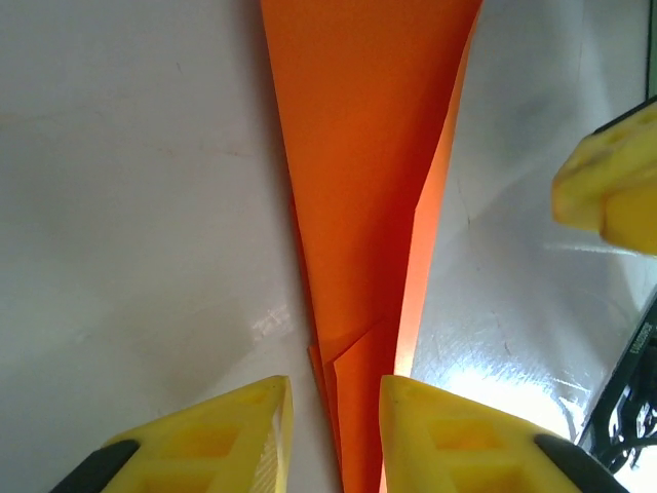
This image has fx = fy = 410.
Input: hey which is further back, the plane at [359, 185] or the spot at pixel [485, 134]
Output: spot at pixel [485, 134]
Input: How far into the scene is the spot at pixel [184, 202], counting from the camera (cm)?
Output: 9.3
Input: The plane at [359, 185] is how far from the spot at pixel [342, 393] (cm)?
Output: 6.3
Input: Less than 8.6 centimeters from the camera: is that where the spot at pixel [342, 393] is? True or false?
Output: false
